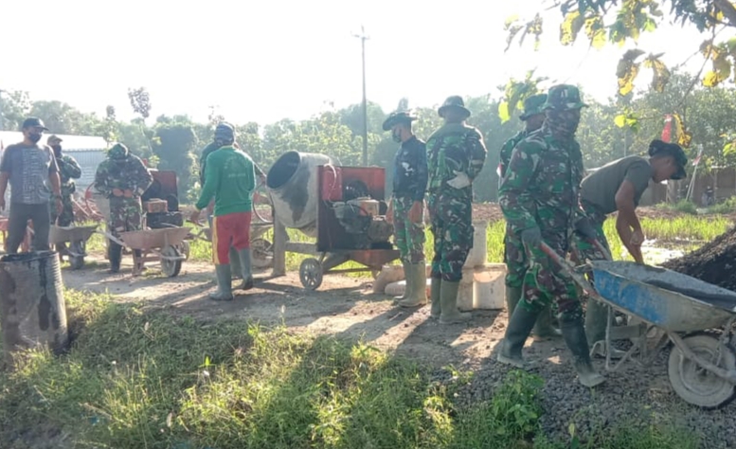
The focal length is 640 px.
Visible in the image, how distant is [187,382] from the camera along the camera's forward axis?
4.82m

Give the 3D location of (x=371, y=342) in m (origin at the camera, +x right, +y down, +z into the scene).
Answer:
(0.03, 0.94, 5.10)

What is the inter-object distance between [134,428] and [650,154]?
402 centimetres

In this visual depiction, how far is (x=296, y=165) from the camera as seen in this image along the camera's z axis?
7.83 m

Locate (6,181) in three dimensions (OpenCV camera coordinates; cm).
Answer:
(-434, -52, 767)

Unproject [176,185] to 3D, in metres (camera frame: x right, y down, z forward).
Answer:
(-3.21, -0.66, 10.72)

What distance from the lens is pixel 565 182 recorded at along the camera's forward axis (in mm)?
4098

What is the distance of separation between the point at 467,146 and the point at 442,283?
122cm

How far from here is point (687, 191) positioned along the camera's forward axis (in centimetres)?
2984

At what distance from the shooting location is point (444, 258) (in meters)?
5.53

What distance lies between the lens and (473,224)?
595 centimetres

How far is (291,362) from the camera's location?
4.75 metres

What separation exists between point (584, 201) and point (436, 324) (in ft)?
5.57

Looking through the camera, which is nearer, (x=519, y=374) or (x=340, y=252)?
(x=519, y=374)

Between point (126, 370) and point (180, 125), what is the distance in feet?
111

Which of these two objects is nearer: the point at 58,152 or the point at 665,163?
the point at 665,163

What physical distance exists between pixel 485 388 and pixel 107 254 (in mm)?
7883

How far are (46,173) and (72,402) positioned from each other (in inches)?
159

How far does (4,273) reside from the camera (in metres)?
5.64

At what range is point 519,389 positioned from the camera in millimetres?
3665

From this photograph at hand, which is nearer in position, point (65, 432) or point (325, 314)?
point (65, 432)

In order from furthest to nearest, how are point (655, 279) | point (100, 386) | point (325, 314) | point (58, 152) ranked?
1. point (58, 152)
2. point (325, 314)
3. point (100, 386)
4. point (655, 279)

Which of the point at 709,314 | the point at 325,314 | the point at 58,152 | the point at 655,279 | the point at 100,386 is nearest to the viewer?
the point at 709,314
